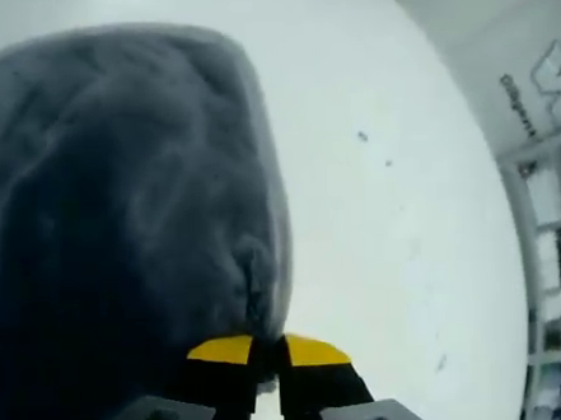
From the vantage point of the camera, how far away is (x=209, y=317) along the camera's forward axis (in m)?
0.11

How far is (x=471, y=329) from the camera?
0.843 ft

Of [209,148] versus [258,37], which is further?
[258,37]

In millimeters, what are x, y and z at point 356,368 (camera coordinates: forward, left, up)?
(152, -52, -104)

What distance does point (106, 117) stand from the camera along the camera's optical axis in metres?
0.11

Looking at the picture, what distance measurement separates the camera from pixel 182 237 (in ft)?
0.39

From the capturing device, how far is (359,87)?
0.25 metres

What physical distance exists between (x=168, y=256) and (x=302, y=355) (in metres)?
0.07

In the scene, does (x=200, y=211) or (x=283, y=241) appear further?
(x=283, y=241)

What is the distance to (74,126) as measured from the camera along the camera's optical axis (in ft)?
0.32

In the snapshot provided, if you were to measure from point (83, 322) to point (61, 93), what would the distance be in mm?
116

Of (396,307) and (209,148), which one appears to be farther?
(396,307)

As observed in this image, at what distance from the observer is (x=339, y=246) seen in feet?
0.56

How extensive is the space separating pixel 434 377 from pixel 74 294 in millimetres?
294

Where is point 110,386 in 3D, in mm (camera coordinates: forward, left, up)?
(81, 73, -77)

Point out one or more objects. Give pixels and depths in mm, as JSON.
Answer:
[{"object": "glossy white tabletop", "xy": [372, 85], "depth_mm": 262}, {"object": "fluffy grey towel", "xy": [66, 238], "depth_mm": 89}]

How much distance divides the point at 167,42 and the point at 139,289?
0.15 metres

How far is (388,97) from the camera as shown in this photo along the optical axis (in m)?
0.28
